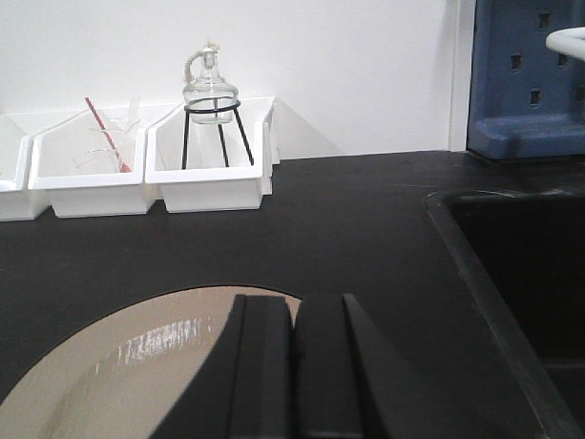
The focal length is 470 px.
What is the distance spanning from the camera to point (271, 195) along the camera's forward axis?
69.0cm

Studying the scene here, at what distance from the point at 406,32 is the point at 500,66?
154 mm

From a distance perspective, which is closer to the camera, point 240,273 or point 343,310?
point 343,310

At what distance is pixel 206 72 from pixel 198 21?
5.58 inches

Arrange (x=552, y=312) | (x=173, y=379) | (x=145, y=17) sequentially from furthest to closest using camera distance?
(x=145, y=17)
(x=552, y=312)
(x=173, y=379)

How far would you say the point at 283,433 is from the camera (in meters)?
0.072

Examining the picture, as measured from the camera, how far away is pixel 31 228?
64.8 cm

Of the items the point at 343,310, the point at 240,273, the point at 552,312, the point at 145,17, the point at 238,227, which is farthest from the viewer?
the point at 145,17

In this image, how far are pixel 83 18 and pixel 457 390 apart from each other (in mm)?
757

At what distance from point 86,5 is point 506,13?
2.118 feet

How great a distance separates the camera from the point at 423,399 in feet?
0.245

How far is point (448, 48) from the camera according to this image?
2.452 feet

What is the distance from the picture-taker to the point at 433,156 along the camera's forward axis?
2.580ft

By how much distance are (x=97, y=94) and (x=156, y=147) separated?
0.261 m

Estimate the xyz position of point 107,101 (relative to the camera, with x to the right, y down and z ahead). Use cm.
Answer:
(-31.8, -20.3, 81.1)

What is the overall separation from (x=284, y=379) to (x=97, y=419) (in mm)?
263

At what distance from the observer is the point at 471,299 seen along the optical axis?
42.7 centimetres

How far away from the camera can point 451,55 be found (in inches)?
29.57

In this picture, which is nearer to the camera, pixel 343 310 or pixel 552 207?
pixel 343 310

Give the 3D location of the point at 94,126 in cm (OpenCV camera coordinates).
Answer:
(-31.5, -14.8, 75.3)

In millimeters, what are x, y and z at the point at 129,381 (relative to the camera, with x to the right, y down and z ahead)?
(-110, 109, 324)

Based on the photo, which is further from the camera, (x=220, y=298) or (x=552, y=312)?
(x=552, y=312)

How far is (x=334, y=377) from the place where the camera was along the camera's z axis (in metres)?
0.086
